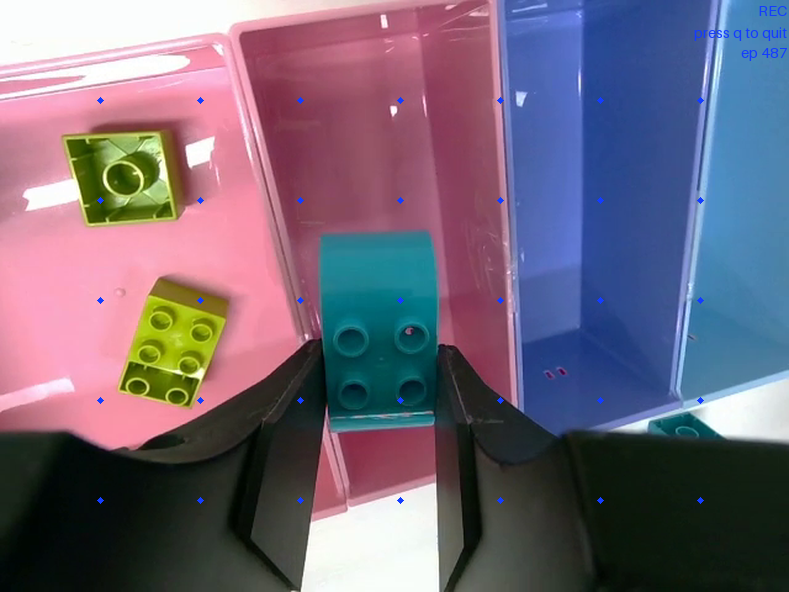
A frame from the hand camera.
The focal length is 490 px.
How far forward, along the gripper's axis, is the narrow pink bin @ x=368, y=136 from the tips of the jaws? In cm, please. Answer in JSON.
{"estimate_cm": 10.4}
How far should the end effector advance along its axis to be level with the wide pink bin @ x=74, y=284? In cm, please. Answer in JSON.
{"estimate_cm": 5.0}
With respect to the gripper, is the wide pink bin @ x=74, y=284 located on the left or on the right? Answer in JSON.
{"estimate": "left"}
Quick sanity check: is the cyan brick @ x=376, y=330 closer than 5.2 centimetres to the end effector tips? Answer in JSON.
{"estimate": true}
